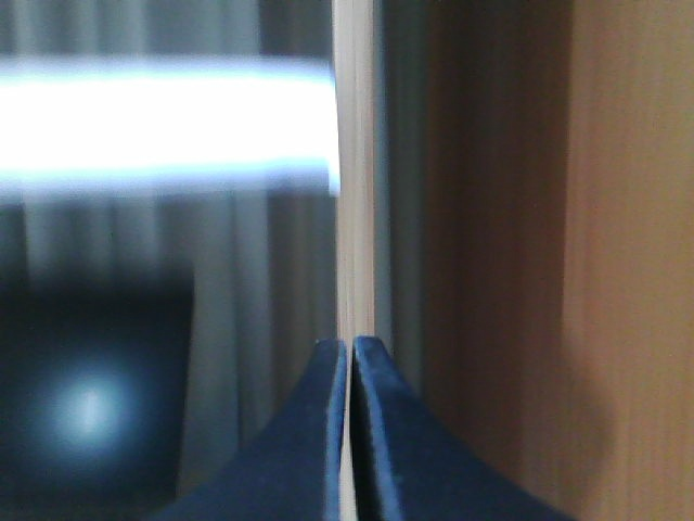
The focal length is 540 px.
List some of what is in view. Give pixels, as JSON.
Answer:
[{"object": "bright white band", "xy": [164, 124]}]

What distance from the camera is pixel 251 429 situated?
0.545m

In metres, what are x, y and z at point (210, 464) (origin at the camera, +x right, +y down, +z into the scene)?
(-0.143, 0.235, 0.579)

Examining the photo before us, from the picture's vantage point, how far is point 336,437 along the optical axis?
0.280ft

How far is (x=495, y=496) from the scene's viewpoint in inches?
2.50

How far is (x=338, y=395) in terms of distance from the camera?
96 mm

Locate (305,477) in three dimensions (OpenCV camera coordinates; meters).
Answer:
(-0.005, 0.029, 0.067)

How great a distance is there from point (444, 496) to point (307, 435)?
23 mm

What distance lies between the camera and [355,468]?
0.349 ft

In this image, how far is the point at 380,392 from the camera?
0.302 ft

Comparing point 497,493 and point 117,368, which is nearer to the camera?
point 497,493

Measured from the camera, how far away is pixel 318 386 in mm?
95

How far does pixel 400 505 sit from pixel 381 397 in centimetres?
2.9

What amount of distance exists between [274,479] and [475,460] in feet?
0.088

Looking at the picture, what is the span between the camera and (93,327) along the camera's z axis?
21.38 inches
